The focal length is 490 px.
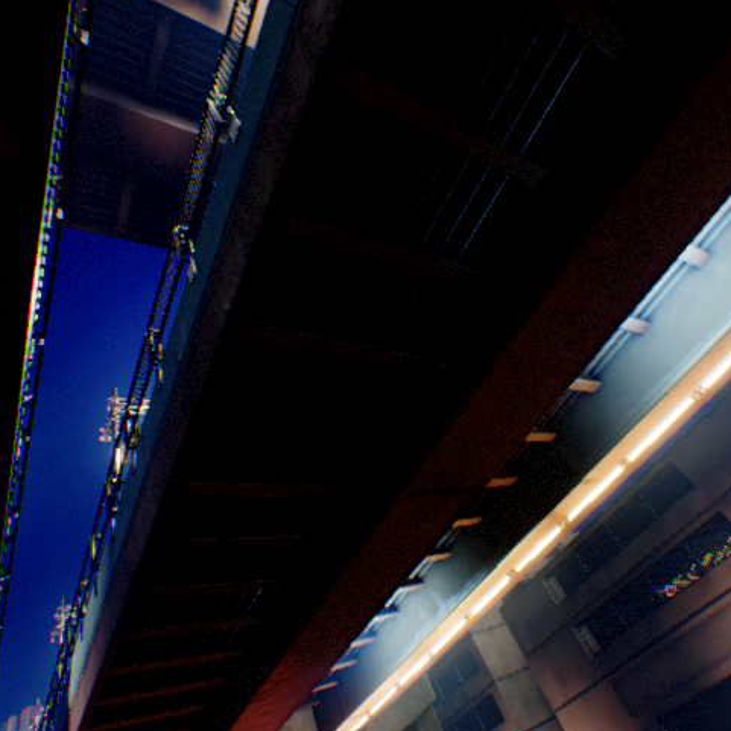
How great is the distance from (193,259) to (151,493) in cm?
453

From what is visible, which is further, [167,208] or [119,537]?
[167,208]

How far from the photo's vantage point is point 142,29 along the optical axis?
1620 cm

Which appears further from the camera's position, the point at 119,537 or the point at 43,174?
the point at 119,537

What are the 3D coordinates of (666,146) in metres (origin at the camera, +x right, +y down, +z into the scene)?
(3.54, -2.57, 5.49)

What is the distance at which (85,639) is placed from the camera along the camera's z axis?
47.3ft

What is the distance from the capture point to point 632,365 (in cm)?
1076

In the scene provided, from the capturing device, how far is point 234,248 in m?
6.80

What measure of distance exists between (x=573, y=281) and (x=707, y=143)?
221cm

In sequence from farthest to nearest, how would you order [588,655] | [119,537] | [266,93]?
1. [588,655]
2. [119,537]
3. [266,93]

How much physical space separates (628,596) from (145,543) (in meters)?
27.2

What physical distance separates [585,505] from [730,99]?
1042 centimetres

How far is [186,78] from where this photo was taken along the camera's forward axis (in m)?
17.6

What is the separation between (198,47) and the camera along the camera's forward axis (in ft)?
56.2

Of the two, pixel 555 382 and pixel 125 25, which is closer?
pixel 555 382

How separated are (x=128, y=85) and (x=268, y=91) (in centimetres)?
1439

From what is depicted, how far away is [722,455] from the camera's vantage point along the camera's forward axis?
2262 cm

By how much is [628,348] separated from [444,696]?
118ft

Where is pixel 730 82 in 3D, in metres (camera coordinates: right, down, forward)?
(4.10, -3.17, 5.20)

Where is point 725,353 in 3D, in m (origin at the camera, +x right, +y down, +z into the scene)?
(7.62, -0.26, 9.96)

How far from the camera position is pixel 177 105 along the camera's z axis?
1809 cm

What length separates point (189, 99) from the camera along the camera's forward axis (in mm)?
18098

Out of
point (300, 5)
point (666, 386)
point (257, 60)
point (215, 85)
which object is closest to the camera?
point (300, 5)
